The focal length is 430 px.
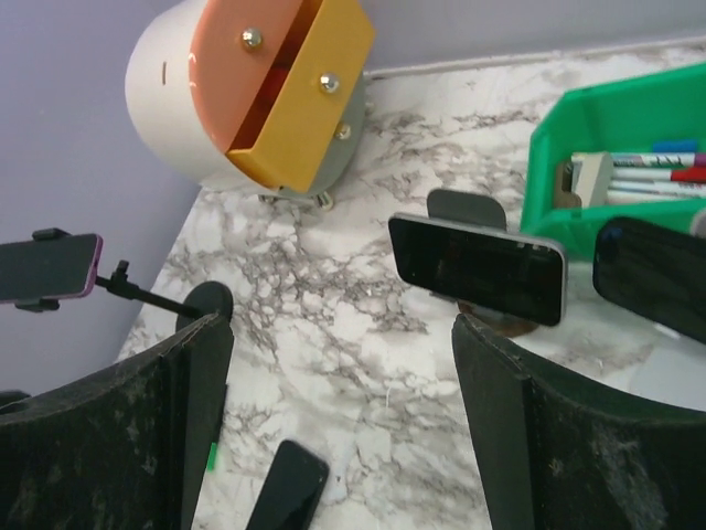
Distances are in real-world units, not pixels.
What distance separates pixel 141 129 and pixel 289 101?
0.684 feet

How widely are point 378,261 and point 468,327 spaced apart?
1.222ft

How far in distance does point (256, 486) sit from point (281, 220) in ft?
1.143

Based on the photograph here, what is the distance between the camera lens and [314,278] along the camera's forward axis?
0.549 meters

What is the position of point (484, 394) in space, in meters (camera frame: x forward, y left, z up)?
(0.112, -0.033, -0.033)

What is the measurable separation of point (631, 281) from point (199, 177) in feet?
1.578

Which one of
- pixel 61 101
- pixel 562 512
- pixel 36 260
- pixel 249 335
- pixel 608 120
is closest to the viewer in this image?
pixel 562 512

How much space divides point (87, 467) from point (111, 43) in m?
0.826

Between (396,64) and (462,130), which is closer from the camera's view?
(462,130)

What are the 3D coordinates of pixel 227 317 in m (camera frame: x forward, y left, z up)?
(0.608, 0.181, -0.069)

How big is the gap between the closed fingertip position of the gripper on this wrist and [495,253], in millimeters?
188

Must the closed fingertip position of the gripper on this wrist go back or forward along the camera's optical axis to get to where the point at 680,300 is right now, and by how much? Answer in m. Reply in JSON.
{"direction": "forward", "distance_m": 0.109}

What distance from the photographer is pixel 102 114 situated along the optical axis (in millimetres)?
709

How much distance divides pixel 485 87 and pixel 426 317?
0.284 meters

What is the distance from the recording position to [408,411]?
0.412 meters

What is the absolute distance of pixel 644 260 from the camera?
25.9 centimetres

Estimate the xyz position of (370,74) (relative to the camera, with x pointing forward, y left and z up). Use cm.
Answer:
(64.0, -2.0, 28.7)

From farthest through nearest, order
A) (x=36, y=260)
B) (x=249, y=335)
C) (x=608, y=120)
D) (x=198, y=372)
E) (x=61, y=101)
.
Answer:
1. (x=61, y=101)
2. (x=249, y=335)
3. (x=36, y=260)
4. (x=608, y=120)
5. (x=198, y=372)

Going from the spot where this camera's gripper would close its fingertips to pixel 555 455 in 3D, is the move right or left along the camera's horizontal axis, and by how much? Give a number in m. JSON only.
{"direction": "right", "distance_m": 0.039}

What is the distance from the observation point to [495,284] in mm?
320

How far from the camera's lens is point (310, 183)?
1.536 ft

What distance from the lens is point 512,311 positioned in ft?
1.064

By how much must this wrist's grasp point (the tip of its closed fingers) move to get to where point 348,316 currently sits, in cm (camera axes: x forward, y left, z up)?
(34.7, 0.4, -3.6)

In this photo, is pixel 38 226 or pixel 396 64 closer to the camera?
pixel 396 64

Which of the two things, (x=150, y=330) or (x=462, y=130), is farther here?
(x=150, y=330)

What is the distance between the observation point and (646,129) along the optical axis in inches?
14.19

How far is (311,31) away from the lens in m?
0.435
